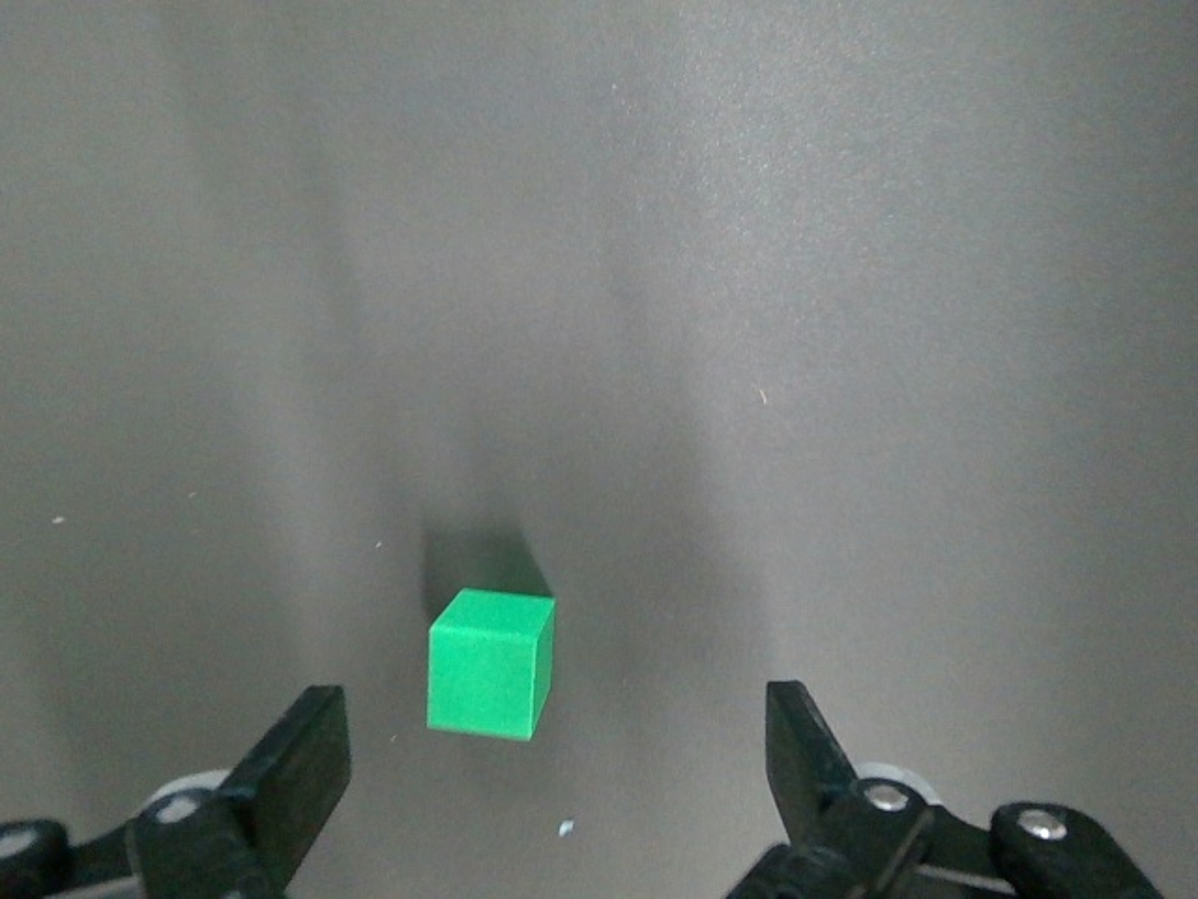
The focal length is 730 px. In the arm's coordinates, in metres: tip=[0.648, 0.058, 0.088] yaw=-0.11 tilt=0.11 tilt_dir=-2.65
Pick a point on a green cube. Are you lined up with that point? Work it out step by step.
Green cube: at (489, 662)
Where the gripper would land: (599, 594)
Offset right in the image ≈ -0.032 m
Offset up in the image ≈ -0.012 m
Image right, in the arm's axes = (cos(yaw), sin(yaw)) = (cos(-0.11), sin(-0.11)) = (0.994, -0.110)
Image up, in the arm's axes = (-sin(yaw), cos(yaw)) = (0.110, 0.994)
Move = offset right × image right + offset up × image up = -0.032 × (0.994, -0.110) + (-0.012) × (0.110, 0.994) = (-0.033, -0.008) m
New position = tip + move = (0.648, 0.058) + (-0.033, -0.008) = (0.615, 0.050) m
Distance to move = √((-0.033)² + (-0.008)²) = 0.034 m
Lined up (within 0.02 m)? 0.034 ≥ 0.02, so no
